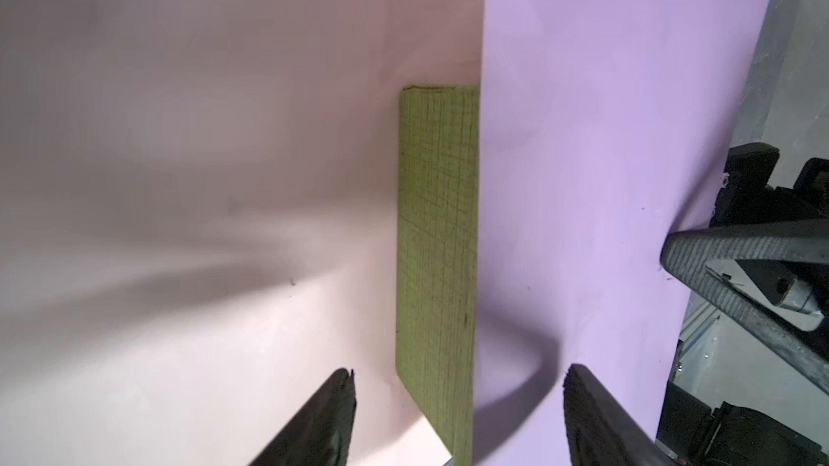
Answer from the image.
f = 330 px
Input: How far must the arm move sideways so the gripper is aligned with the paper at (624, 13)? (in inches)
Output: I'd say 1.5 inches right.
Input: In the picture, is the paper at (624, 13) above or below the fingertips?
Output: The paper at (624, 13) appears above the fingertips in the picture.
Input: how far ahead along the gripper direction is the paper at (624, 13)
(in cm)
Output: The paper at (624, 13) is 2.3 centimeters ahead.
